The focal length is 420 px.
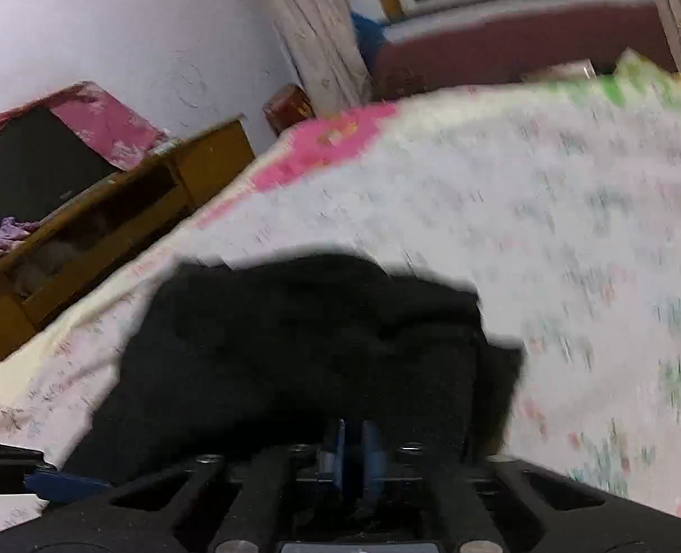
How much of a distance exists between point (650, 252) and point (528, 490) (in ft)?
0.96

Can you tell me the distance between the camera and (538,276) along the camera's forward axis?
288mm

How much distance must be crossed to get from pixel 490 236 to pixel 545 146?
9.69 inches

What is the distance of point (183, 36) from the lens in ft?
5.70

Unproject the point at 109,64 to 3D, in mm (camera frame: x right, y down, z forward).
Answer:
(-992, -941, 1440)

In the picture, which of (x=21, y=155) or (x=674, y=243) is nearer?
(x=674, y=243)

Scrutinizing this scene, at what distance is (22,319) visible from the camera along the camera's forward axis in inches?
32.63

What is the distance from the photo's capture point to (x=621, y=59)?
143.9 centimetres

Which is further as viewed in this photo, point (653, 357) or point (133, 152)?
point (133, 152)

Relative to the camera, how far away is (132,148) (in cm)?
138.0

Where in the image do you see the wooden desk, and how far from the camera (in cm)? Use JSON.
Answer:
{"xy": [79, 247], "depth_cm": 100.6}

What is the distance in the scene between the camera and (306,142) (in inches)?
40.92

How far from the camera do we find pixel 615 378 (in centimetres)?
17.9

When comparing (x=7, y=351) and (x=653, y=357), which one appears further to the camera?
(x=7, y=351)

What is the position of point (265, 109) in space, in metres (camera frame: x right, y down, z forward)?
(-0.413, -0.924, 2.158)

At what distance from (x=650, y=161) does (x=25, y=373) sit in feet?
2.86

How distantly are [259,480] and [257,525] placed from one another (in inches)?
0.65

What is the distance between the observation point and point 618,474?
0.14 metres
